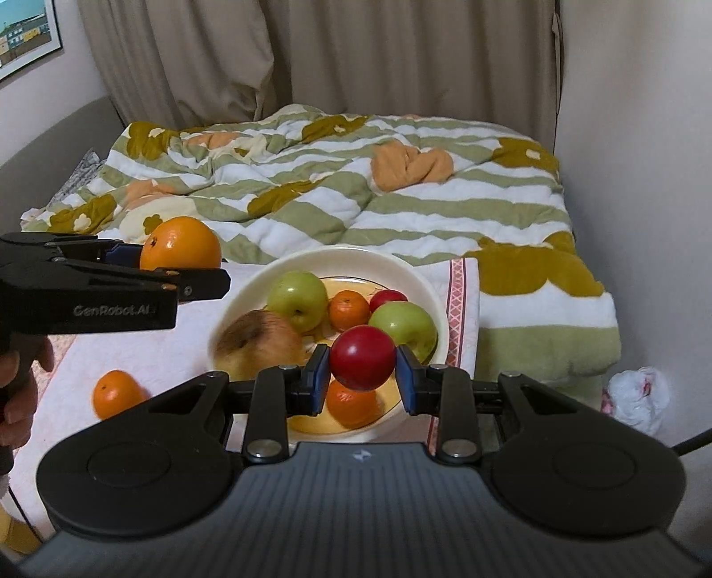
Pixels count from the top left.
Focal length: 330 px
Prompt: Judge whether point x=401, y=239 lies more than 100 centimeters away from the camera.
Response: no

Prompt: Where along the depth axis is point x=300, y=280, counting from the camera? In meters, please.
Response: 0.276 meters

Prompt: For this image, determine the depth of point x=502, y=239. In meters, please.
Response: 0.620 meters

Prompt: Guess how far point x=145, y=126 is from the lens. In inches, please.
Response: 40.9 inches

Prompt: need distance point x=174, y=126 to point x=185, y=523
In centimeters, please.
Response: 179.5 centimeters

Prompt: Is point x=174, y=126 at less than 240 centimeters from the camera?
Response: yes

